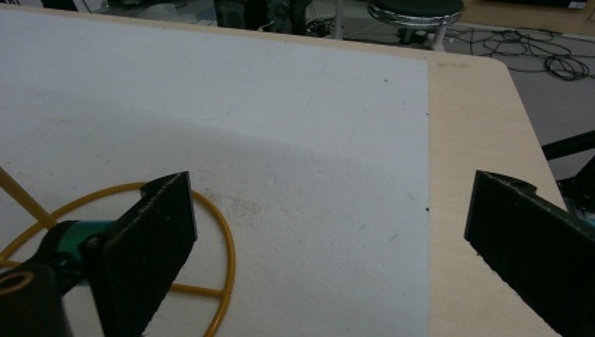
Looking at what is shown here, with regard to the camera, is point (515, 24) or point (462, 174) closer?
point (462, 174)

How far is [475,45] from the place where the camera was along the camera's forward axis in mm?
1935

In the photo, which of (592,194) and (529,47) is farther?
(529,47)

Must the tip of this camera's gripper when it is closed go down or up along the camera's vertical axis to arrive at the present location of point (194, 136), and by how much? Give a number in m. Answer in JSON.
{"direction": "up", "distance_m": 0.036}

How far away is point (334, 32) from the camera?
182.3cm

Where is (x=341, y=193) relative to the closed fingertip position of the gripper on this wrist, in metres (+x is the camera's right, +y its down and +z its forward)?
(0.026, 0.013, 0.129)

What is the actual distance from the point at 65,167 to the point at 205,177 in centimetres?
12.5

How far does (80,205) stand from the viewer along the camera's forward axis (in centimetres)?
23.1

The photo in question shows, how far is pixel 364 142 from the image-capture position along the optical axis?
0.284 metres

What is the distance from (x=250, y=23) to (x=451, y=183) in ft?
5.179

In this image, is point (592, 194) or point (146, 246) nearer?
point (146, 246)

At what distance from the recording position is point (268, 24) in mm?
1722

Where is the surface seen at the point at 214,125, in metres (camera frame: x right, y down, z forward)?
(-0.082, -0.042, 0.302)

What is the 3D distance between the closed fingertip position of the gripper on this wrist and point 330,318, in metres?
0.103

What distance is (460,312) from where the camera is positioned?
193mm

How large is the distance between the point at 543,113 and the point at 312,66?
5.064 feet

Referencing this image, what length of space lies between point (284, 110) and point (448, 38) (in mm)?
2135

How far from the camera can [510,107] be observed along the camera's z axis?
357 mm

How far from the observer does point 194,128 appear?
0.982 ft

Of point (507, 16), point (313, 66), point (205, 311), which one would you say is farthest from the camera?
point (507, 16)

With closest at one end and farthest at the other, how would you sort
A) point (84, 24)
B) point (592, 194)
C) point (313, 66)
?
point (313, 66)
point (84, 24)
point (592, 194)

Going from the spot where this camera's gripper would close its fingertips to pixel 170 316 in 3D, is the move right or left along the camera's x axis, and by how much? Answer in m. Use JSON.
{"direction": "left", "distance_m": 0.082}

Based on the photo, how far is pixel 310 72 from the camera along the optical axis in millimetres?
376

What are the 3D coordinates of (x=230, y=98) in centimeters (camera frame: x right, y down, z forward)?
(-7.3, -7.6, 33.5)

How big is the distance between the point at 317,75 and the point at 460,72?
206mm

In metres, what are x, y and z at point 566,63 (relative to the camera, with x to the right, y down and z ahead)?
(1.561, -0.604, 1.759)

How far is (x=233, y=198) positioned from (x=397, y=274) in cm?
12.9
